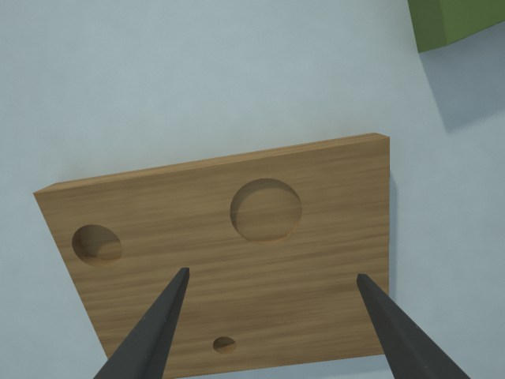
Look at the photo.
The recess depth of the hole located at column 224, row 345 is 0.008 meters.
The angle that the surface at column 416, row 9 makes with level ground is 90 deg.
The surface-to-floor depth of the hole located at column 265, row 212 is 0.004 meters.
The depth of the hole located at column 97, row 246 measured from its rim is 0.009 meters.
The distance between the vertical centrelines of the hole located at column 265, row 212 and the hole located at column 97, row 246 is 0.105 meters.
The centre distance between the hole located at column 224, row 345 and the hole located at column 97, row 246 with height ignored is 0.109 meters.
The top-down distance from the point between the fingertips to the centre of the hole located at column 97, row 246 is 0.105 meters.
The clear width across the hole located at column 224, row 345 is 0.017 meters.
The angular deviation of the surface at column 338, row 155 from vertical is 90 deg.
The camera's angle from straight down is 19 deg.
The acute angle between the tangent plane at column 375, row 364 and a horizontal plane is 0 deg.
